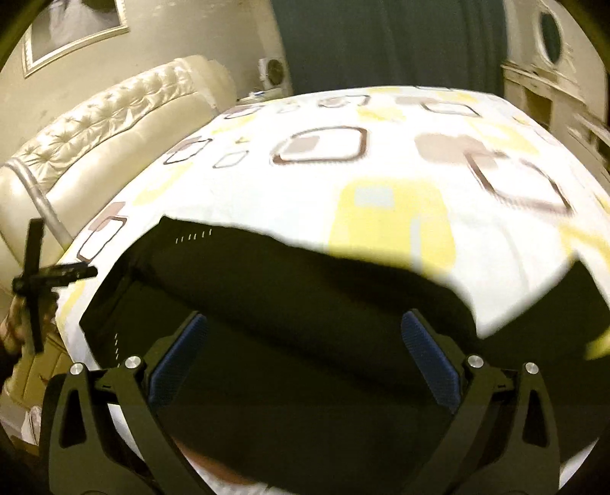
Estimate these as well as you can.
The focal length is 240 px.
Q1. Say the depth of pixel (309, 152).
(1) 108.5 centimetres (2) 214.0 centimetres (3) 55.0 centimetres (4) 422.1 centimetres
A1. (3) 55.0 centimetres

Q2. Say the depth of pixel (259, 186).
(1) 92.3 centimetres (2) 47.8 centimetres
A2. (2) 47.8 centimetres

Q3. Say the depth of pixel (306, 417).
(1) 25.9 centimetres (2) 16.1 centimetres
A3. (2) 16.1 centimetres

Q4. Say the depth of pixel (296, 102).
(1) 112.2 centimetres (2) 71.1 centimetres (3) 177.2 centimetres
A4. (1) 112.2 centimetres

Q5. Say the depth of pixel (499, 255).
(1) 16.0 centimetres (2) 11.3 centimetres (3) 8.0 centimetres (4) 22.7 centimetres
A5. (4) 22.7 centimetres

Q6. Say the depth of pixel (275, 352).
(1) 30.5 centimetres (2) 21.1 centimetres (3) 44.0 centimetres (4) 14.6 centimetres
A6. (2) 21.1 centimetres

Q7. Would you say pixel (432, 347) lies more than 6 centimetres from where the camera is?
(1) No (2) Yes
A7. (2) Yes

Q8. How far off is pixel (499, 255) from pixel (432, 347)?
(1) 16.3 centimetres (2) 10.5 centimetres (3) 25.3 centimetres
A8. (3) 25.3 centimetres

